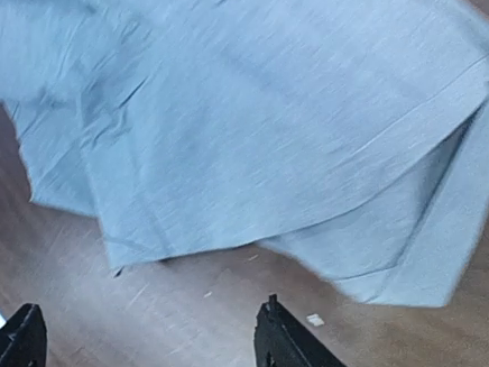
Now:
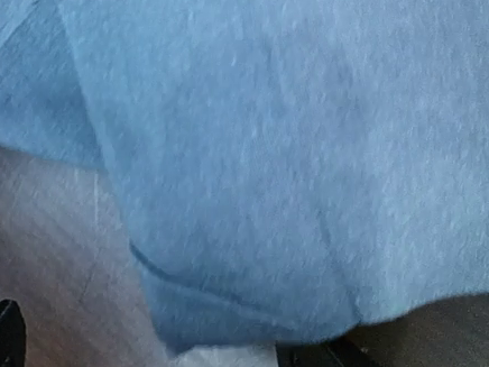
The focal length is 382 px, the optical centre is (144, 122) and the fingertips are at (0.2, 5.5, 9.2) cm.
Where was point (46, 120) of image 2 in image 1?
[75, 195]
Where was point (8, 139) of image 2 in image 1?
[58, 204]
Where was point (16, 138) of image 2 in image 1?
[62, 203]
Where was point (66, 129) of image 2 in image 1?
[84, 198]
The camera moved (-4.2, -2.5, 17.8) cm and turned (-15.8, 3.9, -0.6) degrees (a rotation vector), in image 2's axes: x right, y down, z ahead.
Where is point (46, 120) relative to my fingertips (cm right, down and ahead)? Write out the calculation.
In image 1: (75, 195)
Lens distortion: too large to triangulate
Depth by eye ≈ 13.6 cm
Right of the camera = (x - centre x) × depth / focal length = (46 - 144) × 13.6 / 382 = -3.5 cm
Down from the camera = (y - centre y) × depth / focal length = (120 - 122) × 13.6 / 382 = -0.1 cm
From the fingertips = (right, down, depth) - fingertips = (-3.5, -0.1, 13.6) - (0.2, 5.5, 9.2) = (-3.7, -5.6, 4.4) cm
Is that point where the fingertips would close? no
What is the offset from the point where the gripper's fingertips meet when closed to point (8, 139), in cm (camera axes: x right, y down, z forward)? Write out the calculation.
In image 1: (58, 204)
Lens distortion: too large to triangulate
Depth by eye ≈ 14.4 cm
Right of the camera ≈ -5.4 cm
Down from the camera ≈ 0.7 cm
From the fingertips = (right, down, depth) - fingertips = (-5.4, 0.7, 14.4) - (0.2, 5.5, 9.2) = (-5.6, -4.8, 5.2) cm
Is that point where the fingertips would close? no
